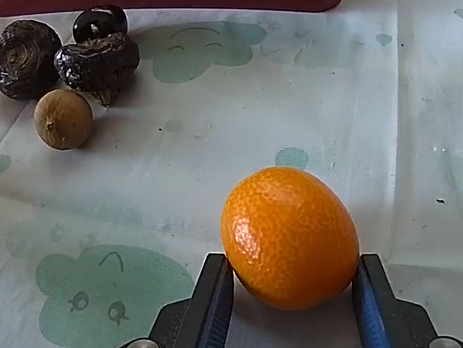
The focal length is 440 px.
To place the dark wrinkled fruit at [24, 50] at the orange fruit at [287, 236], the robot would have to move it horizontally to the right in the image.
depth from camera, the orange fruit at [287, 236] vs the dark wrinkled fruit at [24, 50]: closer
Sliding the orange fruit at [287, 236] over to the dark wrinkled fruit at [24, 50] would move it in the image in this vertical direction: up.
